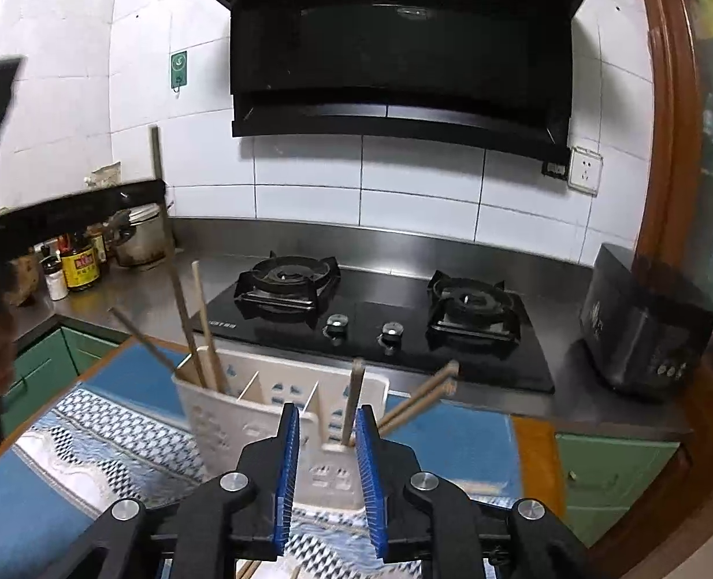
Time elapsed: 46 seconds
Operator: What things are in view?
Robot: There is a gas stove, a range hood, a white holder with chopsticks, a blue patterned cloth, jars, a pot, a black appliance, a wall socket and green cabinets.
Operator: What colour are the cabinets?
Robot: Green
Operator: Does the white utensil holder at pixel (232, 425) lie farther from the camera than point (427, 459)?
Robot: No
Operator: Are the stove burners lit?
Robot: No, no flames are visible on the burners.
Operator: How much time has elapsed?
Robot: 46 seconds have elapsed.
